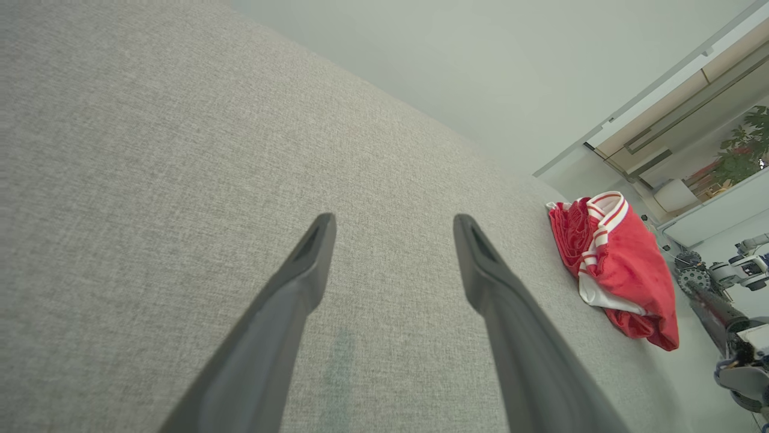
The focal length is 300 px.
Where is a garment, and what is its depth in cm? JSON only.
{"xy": [625, 271], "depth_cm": 31.6}
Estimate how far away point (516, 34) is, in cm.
57.7
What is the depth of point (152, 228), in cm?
12.9
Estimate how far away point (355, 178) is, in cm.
22.0
